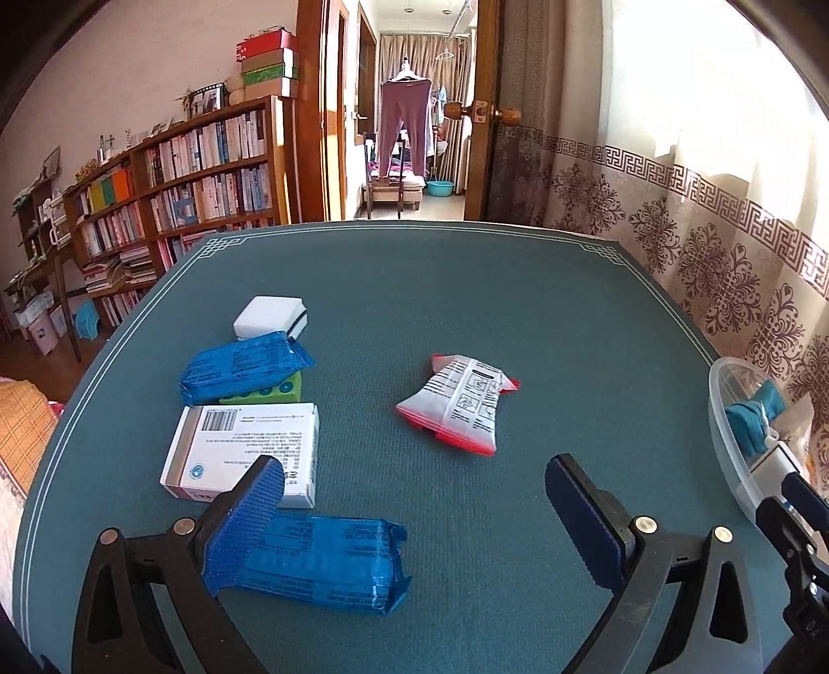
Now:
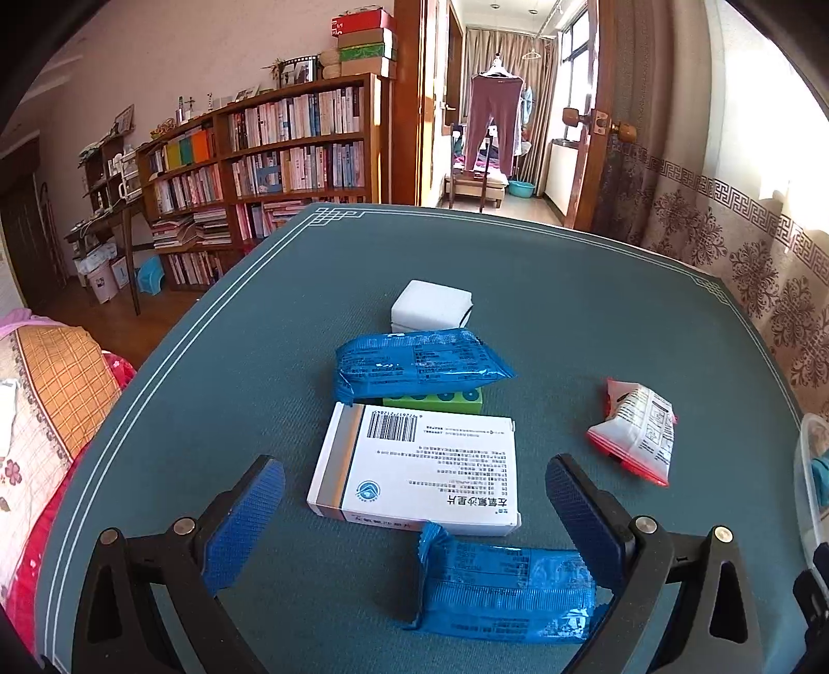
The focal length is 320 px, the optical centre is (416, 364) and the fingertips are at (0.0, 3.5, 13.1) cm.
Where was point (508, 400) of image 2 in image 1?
[337, 387]
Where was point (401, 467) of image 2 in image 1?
[220, 451]
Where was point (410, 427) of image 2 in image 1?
[230, 419]
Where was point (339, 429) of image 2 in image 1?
[184, 426]
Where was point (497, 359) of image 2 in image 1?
[303, 353]
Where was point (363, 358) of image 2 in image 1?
[196, 368]
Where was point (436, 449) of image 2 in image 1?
[247, 435]
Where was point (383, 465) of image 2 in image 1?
[208, 451]
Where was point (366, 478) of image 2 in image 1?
[196, 461]
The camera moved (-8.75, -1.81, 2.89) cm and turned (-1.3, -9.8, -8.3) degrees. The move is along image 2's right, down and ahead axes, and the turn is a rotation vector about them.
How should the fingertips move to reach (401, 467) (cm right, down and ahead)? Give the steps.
Match in image 1: (220, 451)
Lens distortion: too large to triangulate
Estimated depth: about 15.2 cm
Right of the camera: about -0.7 cm
Down from the camera: about 5.1 cm
From the fingertips = (right, down, depth) - fingertips = (-0.7, 5.1, 15.2) - (0.0, 3.5, 13.1) = (-0.7, 1.6, 2.1) cm
Between the fingers? no
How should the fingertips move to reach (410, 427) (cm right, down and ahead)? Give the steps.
Match in image 1: (230, 419)
Lens distortion: too large to triangulate
Estimated depth: about 16.8 cm
Right of the camera = (x - centre x) * depth / focal length = (410 - 416) * 16.8 / 320 = -0.3 cm
Down from the camera = (y - centre y) * depth / focal length = (427 - 364) * 16.8 / 320 = 3.3 cm
From the fingertips = (right, down, depth) - fingertips = (-0.3, 3.3, 16.8) - (0.0, 3.5, 13.1) = (-0.3, -0.2, 3.7) cm
Between the fingers? no
